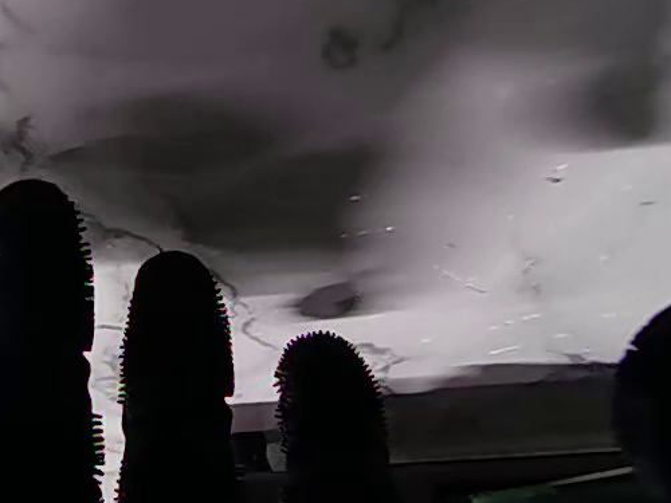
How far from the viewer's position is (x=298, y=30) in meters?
0.10

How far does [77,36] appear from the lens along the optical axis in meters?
0.09

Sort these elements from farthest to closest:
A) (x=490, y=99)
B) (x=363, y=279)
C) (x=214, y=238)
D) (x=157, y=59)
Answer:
(x=363, y=279) → (x=214, y=238) → (x=490, y=99) → (x=157, y=59)

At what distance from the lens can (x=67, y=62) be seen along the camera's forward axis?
9.7 centimetres

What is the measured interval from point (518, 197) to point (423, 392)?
105 millimetres

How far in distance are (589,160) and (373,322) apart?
68 millimetres

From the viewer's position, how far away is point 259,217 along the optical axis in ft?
0.46

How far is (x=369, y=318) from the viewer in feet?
0.61

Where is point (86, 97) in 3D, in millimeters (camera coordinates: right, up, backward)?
(-37, 23, -104)

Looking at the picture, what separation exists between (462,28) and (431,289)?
8.0 cm

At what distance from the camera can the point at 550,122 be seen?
13.0 cm

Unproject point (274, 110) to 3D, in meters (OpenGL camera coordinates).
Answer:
(-0.010, 0.022, -0.115)

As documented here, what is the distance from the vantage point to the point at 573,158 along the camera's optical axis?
14.0cm

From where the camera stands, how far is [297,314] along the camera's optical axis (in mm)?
178

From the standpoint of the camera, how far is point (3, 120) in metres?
0.10

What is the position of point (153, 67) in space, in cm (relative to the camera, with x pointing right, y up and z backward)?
(-2.6, 2.6, -10.2)

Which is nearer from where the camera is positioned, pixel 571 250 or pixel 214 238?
pixel 214 238

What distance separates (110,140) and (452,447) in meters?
0.17

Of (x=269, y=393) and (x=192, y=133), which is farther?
(x=269, y=393)

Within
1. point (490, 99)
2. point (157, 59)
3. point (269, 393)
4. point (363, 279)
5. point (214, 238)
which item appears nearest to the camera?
point (157, 59)

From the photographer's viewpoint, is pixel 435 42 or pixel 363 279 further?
pixel 363 279

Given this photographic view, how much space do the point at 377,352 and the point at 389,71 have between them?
10.7cm

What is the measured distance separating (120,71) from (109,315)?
0.08 meters
